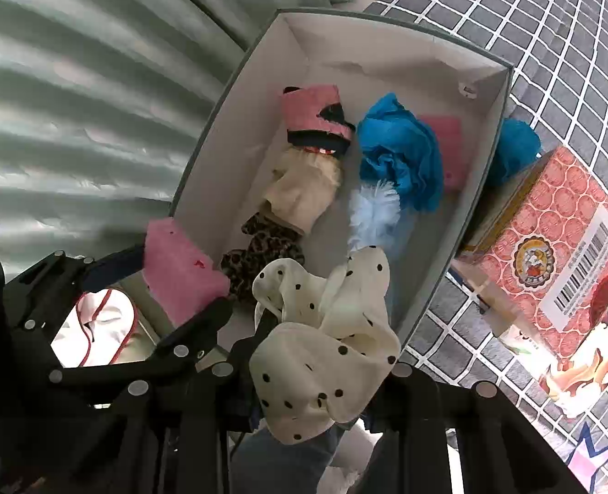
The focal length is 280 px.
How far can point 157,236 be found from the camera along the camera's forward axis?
0.157 m

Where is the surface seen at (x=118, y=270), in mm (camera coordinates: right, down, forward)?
(-120, 15, 154)

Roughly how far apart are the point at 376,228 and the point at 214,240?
0.166 m

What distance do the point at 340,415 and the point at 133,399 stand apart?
0.063 metres

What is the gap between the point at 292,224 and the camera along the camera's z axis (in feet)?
0.834

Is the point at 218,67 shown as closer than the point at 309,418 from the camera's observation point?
No

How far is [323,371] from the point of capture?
0.080 meters

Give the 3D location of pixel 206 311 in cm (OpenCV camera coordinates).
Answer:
(-5.0, 3.3, 13.7)

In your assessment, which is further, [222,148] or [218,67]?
[218,67]

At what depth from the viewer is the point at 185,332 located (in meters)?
0.121

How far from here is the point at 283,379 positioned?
80 millimetres

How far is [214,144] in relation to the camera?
0.713 feet

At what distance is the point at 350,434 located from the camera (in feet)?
2.667

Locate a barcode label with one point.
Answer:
(579,268)

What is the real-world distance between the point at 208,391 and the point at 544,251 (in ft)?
0.450

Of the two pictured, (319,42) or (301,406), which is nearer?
(301,406)

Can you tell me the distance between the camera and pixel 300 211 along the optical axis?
0.757 ft

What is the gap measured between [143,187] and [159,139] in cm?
16.5
